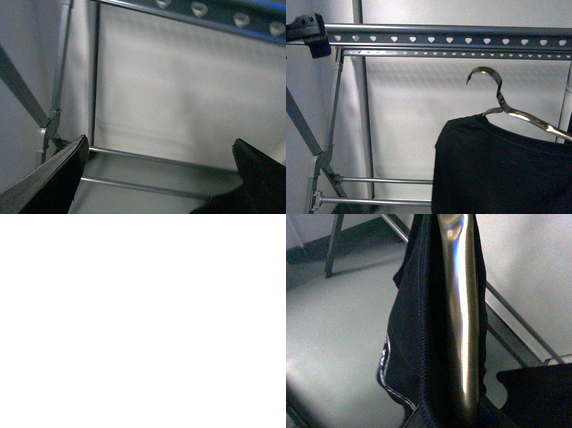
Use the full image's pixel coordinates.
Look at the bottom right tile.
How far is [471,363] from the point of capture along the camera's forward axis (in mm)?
79

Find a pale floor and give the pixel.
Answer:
(335,330)

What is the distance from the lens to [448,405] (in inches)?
3.03

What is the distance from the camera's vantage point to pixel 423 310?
0.254ft

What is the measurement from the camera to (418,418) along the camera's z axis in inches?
2.39

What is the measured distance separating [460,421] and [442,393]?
1.6 centimetres

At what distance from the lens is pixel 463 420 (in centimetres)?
7.5

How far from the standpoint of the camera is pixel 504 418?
2.44 inches

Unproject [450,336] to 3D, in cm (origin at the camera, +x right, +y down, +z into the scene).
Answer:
(1.0, 0.6, 8.4)

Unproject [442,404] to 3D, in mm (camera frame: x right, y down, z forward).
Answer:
(5, 32, 70)

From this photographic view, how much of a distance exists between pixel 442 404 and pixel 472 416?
1.2 centimetres

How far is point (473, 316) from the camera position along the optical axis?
0.083 meters

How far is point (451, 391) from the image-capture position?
0.262 feet
